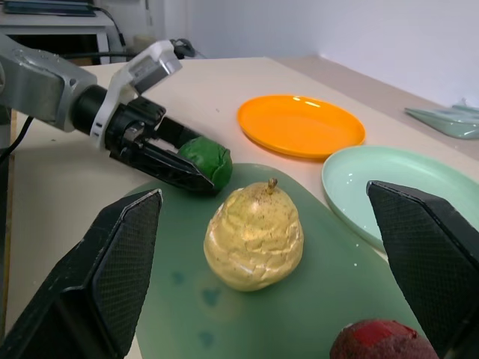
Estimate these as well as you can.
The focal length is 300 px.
> Tell me the width of the yellow pear at <255, 238> in the real world.
A: 70 mm
B: 34 mm
A
> Which is the far one, the yellow pear at <255, 238> or the orange plate at <296, 126>?
A: the orange plate
B: the yellow pear
A
> What is the distance between the yellow pear at <255, 238> and the orange plate at <296, 126>, measured point to point?
A: 323 mm
B: 650 mm
A
